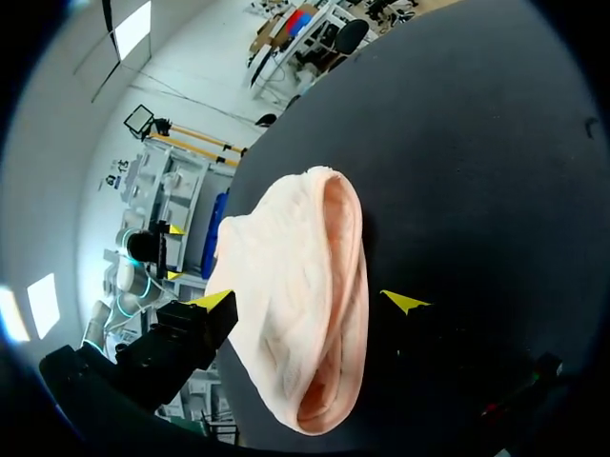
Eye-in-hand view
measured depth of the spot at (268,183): 36.2 centimeters
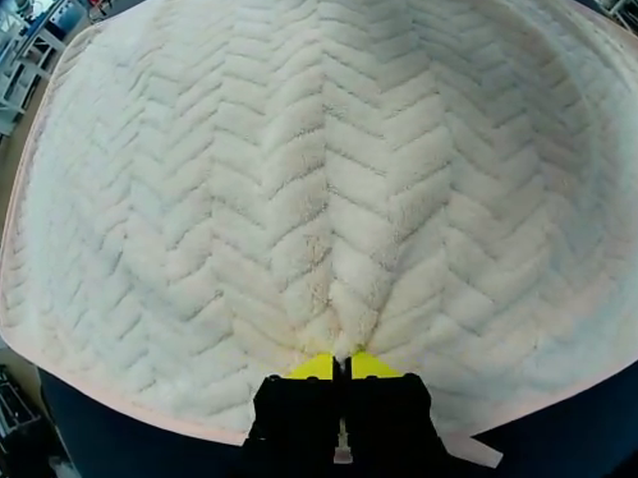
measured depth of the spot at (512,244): 9.0 centimeters
